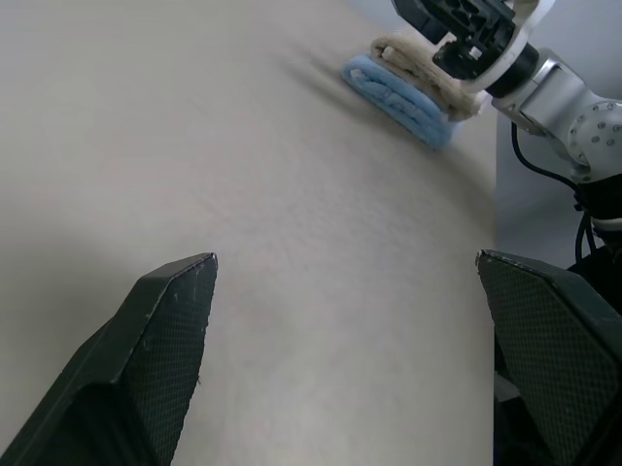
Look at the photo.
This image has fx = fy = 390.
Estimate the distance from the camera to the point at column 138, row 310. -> 6.7 cm
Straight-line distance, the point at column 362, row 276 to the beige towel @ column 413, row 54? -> 28.1 cm
